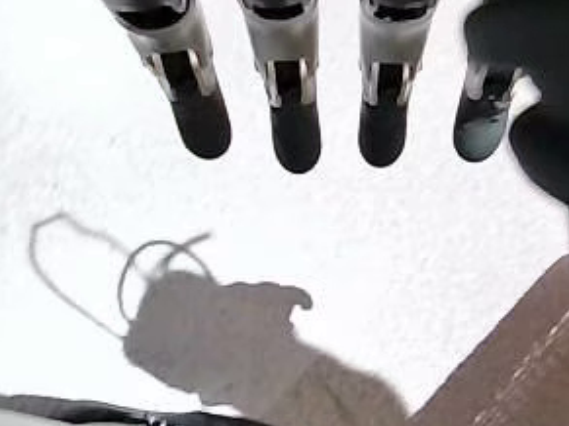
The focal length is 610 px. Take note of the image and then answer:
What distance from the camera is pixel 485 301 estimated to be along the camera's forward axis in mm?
522

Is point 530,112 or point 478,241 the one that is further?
point 478,241

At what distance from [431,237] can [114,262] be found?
26.5 cm

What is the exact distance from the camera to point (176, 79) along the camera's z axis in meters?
0.153

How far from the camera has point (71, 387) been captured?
0.459m

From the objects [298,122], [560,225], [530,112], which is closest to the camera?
[530,112]

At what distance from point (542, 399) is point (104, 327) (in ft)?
1.227

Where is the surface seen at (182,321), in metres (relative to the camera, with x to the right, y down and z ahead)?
(-0.082, 0.087, 0.485)

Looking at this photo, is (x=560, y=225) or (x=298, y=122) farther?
(x=560, y=225)

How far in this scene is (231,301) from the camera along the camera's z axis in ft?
1.624

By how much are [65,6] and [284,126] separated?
40.4 cm

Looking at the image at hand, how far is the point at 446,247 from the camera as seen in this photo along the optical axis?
529 millimetres

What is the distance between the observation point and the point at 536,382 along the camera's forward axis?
0.510 metres

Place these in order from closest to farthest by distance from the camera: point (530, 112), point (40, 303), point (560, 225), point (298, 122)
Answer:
1. point (530, 112)
2. point (298, 122)
3. point (40, 303)
4. point (560, 225)

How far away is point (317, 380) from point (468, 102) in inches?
14.17

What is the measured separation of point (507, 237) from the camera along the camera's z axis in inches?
21.19

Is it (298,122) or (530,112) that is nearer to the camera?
(530,112)

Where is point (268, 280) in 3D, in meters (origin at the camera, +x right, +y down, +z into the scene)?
(-0.013, 0.056, 0.503)

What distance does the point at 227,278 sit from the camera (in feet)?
1.638

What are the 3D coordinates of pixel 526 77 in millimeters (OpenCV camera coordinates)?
(26, -14, 68)

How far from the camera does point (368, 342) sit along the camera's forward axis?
0.500 meters

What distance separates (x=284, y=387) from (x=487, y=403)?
177mm
